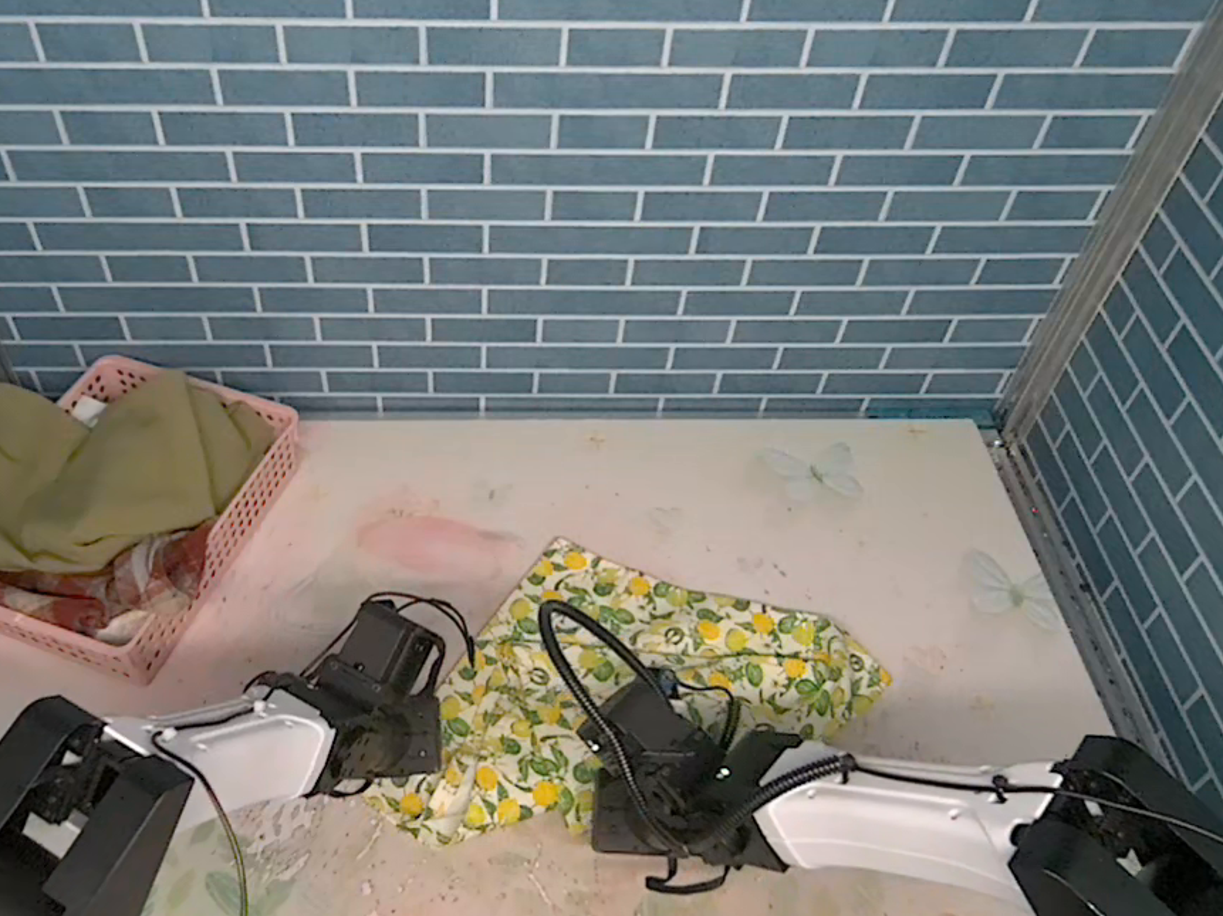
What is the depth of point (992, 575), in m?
1.105
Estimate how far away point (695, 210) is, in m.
1.063
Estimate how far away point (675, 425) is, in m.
1.259
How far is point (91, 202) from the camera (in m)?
1.063
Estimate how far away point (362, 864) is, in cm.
90.1
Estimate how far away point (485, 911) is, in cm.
87.5
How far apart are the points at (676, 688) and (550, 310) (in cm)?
48.7
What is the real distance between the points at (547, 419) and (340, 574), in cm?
33.2
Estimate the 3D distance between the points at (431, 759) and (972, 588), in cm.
61.8
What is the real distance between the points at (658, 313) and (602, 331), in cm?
6.5
